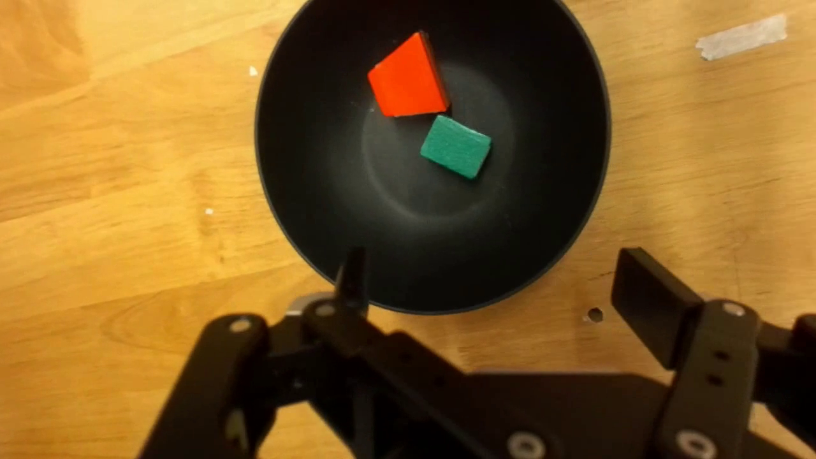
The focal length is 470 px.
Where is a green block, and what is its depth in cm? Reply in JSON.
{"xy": [456, 146], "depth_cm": 24.5}
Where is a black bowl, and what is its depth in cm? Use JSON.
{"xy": [318, 185], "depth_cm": 26.8}
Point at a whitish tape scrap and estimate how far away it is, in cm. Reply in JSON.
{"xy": [743, 37], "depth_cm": 24.4}
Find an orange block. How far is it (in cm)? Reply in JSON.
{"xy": [408, 80], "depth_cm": 23.7}
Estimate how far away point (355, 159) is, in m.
0.285
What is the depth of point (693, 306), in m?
0.124
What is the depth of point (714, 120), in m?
0.254
